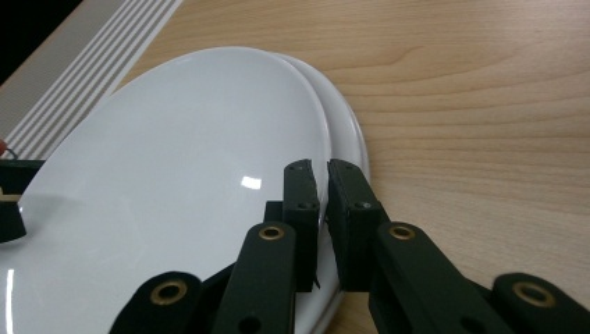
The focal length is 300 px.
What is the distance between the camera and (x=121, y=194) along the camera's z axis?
0.195 metres

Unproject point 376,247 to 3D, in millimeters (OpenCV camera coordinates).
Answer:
(19, 18, 69)

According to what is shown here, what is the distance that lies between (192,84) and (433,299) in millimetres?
189

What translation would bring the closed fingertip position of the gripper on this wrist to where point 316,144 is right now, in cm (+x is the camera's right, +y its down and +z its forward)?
(0.0, -1.6, 0.8)

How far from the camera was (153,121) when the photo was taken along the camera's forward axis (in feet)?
0.677

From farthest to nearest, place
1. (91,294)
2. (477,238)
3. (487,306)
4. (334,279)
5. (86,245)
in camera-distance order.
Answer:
(86,245), (91,294), (477,238), (334,279), (487,306)

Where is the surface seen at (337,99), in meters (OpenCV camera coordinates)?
(0.020, -0.032, 0.143)

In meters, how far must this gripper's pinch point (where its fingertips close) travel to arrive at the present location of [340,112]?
0.041

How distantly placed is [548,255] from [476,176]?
3.6cm

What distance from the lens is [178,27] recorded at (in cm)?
31.4

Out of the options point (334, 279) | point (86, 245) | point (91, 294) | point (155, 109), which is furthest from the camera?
point (155, 109)

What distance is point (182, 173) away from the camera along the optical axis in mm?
186

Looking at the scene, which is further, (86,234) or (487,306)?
(86,234)

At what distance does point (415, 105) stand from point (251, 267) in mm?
128

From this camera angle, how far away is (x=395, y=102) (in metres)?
0.157

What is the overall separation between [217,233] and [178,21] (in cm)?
26.4

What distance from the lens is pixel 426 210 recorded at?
12.4 centimetres

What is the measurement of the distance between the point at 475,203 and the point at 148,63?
0.306 m

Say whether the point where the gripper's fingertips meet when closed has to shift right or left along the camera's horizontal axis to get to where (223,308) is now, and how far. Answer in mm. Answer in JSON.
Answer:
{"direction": "left", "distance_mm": 20}

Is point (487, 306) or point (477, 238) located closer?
point (487, 306)

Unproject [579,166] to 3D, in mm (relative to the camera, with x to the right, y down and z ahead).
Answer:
(105, 0, 110)

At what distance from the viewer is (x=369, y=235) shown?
73 millimetres

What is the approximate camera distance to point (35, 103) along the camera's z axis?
371mm

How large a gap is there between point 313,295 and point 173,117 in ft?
0.530

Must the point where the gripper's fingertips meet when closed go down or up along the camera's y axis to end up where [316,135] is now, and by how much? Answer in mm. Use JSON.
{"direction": "up", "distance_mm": 19}

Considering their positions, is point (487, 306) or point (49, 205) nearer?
point (487, 306)

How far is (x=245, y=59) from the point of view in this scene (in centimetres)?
17.4
